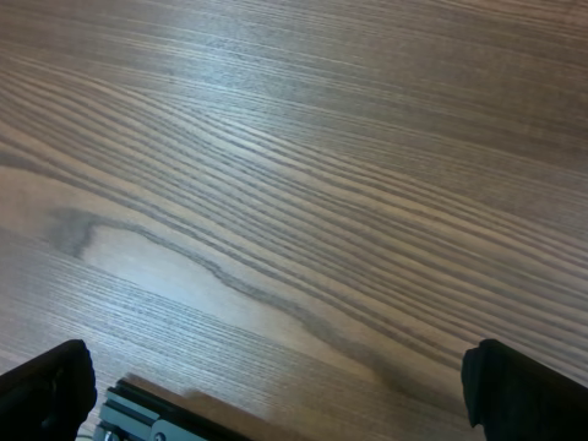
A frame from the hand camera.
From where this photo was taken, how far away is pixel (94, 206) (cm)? Around 32.6 centimetres
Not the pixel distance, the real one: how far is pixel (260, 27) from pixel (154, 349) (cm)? Around 26.7 centimetres
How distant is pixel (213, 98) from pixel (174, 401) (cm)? Around 24.5 centimetres
